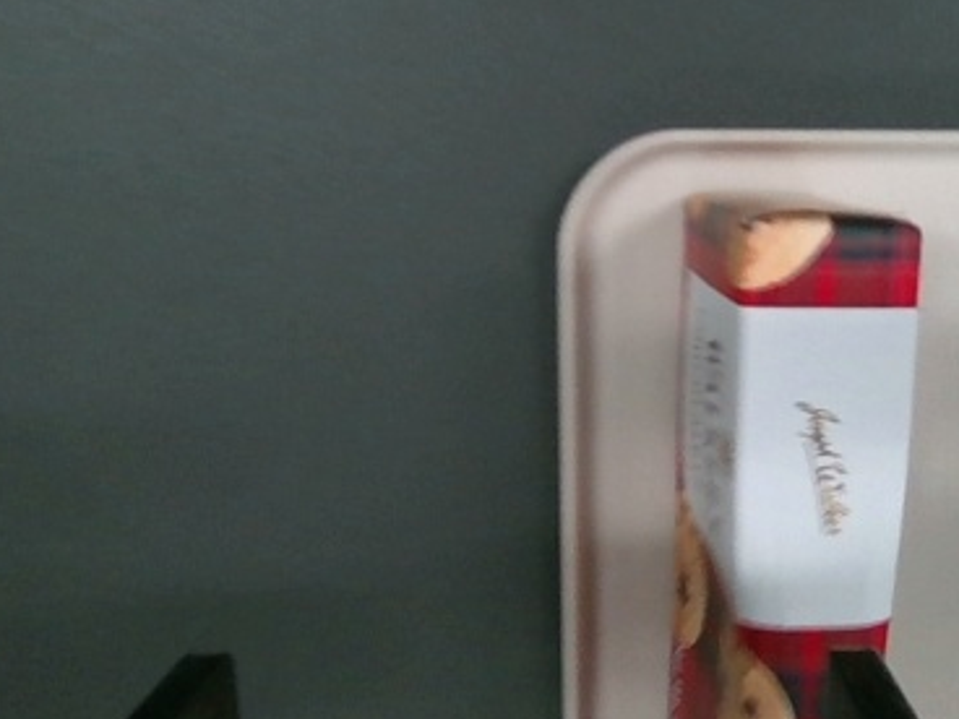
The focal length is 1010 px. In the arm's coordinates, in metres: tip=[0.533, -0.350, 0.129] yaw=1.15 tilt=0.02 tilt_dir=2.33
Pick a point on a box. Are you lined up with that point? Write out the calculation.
Box: pixel (796, 290)
Going straight down, the gripper lands at: (546, 478)
Error right in the picture ≈ 0.048 m
Error up in the picture ≈ 0.057 m
Picture right, in the arm's axes = (cos(yaw), sin(yaw)) = (cos(1.15), sin(1.15)) = (0.408, 0.913)
Picture up, in the arm's axes = (-sin(yaw), cos(yaw)) = (-0.913, 0.408)
Move = error right × picture right + error up × picture up = 0.048 × (0.408, 0.913) + 0.057 × (-0.913, 0.408) = (-0.032, 0.067) m
Target = tip + move = (0.533, -0.350) + (-0.032, 0.067) = (0.501, -0.283) m
Distance to move = √((-0.032)² + 0.067²) = 0.074 m
Lined up (within 0.02 m)? 0.074 ≥ 0.02, so no
